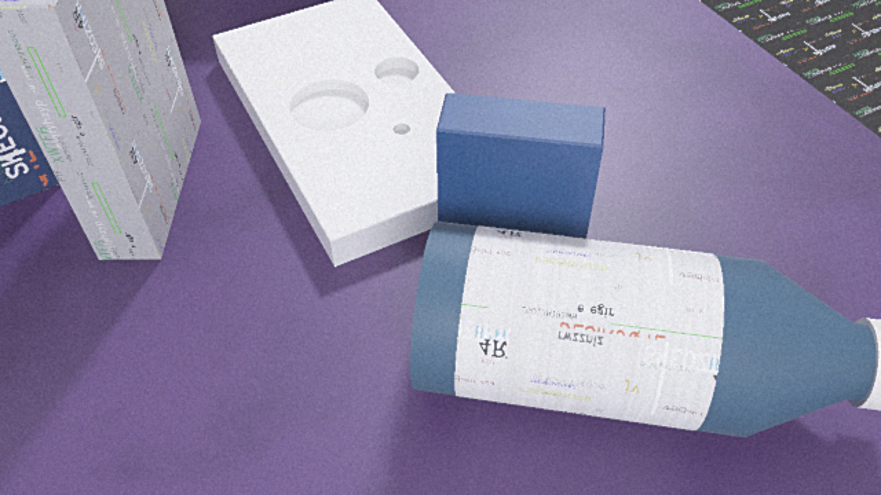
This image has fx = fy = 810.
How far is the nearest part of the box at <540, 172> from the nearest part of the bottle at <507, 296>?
0.6 centimetres
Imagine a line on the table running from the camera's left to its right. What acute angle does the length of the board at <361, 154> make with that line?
63°
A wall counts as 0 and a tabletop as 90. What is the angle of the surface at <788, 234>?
90°
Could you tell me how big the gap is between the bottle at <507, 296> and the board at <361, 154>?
3.4 centimetres
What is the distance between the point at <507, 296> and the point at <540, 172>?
5.0 centimetres
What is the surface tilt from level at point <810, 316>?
29°
